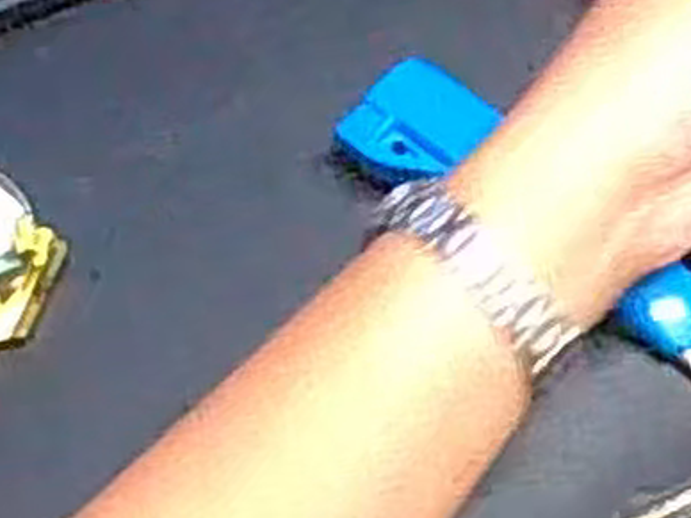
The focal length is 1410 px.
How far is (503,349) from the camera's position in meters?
0.316

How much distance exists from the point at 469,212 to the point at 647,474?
12.4 centimetres

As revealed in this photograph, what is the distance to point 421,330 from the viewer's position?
31.0 centimetres

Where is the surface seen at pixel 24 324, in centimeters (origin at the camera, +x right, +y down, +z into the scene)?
(-9.6, 2.0, 42.9)

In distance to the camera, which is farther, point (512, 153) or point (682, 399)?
point (682, 399)

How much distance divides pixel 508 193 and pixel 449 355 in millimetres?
39

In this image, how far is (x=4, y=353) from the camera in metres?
0.425

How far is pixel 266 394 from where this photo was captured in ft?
1.003

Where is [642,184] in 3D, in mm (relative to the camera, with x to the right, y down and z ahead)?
(69, -17, 326)

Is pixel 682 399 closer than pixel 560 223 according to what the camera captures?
No

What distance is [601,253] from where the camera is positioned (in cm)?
32.2

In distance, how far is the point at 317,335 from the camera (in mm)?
310

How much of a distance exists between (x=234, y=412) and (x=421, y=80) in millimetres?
173

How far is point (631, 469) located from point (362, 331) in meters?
0.129

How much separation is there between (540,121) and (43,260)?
180 millimetres

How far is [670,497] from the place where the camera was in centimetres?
39.8

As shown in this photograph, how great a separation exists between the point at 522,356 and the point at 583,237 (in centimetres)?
3.0

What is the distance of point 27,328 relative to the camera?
0.428m

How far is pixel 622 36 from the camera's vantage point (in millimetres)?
329

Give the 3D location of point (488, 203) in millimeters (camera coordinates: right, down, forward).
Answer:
(33, -13, 318)
